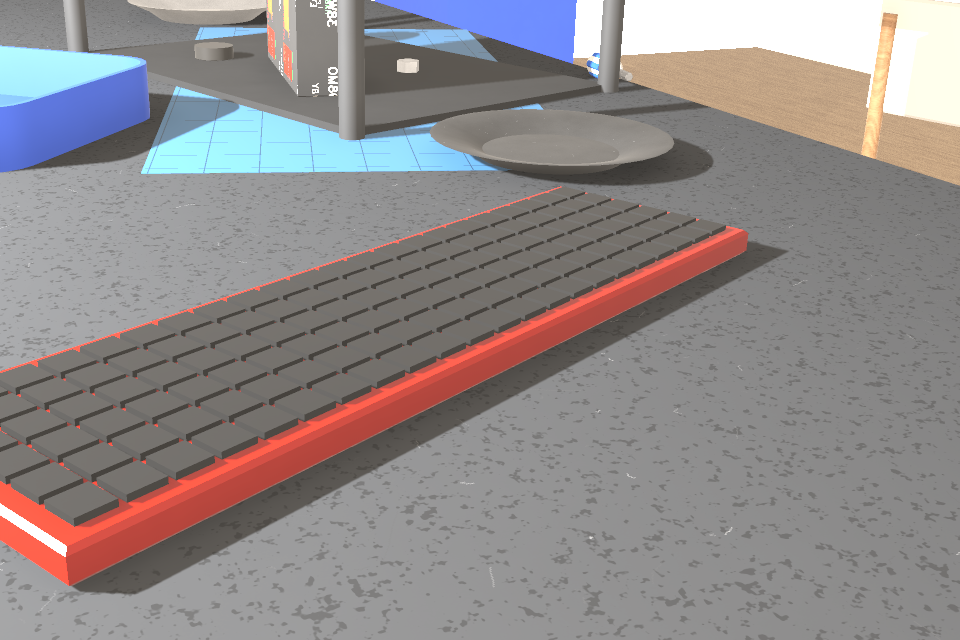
- Where along the depth axis is the surface at [938, 94], counting from the camera, in mm? Answer in JSON.
- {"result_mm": 2119}
- Where along the depth axis is the plate seen at [551, 140], counting from the camera, in mm? Answer in JSON.
- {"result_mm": 891}
- Where along the depth axis is the cap seen at [214, 51], counting from the camera, in mm? Answer in JSON.
- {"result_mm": 1143}
- Where along the depth axis is the surface at [233, 201], counting from the camera, in mm? Answer in JSON.
- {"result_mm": 733}
- Where along the depth axis is the keyboard seen at [312, 367], counting from the camera, in mm? Answer in JSON.
- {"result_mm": 467}
- Where along the depth axis is the surface at [145, 199], counting from the camera, in mm? Answer in JSON.
- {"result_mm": 731}
- What's the depth of the surface at [145, 340] in this frame, in mm? Answer in JSON.
- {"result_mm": 486}
